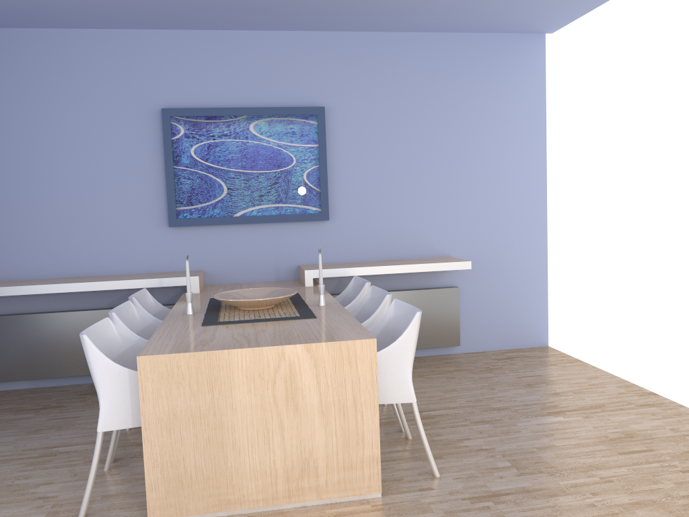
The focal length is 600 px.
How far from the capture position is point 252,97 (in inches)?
185

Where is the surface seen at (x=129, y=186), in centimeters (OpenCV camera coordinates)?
(-166, -55, 460)

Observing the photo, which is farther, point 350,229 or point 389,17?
point 350,229

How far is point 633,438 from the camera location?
3.20 metres

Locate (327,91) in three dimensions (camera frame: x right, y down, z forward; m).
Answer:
(-0.14, -1.34, 4.80)

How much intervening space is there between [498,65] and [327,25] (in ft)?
4.92

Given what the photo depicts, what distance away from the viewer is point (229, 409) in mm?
2515

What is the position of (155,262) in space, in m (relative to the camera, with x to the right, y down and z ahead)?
(-1.48, 0.03, 4.68)

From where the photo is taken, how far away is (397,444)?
10.6ft

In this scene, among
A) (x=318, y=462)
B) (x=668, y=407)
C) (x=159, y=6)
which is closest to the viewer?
(x=318, y=462)

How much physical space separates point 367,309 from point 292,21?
228 cm

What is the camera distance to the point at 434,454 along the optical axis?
310cm

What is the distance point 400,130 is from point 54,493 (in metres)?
3.53

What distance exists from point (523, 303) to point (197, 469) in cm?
352

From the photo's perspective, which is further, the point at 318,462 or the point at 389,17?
the point at 389,17

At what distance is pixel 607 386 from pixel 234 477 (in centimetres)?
275

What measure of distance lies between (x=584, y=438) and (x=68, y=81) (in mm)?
4265

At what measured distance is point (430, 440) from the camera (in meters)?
3.28

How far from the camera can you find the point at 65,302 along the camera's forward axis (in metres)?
4.59

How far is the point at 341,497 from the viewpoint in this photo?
263 centimetres

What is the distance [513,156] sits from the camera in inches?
201

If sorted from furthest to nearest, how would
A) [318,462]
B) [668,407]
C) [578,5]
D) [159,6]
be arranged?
[578,5] → [159,6] → [668,407] → [318,462]

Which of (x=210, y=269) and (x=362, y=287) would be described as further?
(x=210, y=269)
